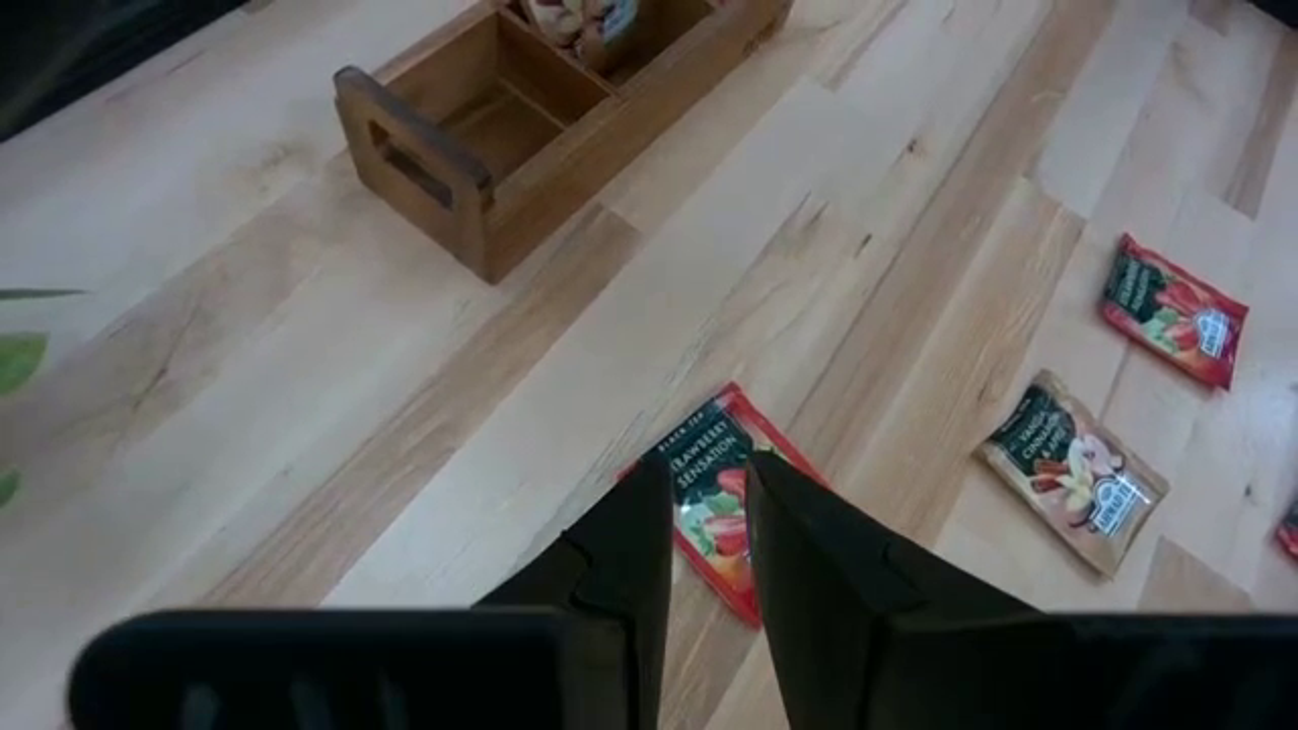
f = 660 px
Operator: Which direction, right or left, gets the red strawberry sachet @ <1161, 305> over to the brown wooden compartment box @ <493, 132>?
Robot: Left
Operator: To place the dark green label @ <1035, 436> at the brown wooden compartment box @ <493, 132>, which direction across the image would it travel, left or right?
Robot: Left
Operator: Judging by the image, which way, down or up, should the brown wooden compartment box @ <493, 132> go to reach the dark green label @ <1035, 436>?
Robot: Down
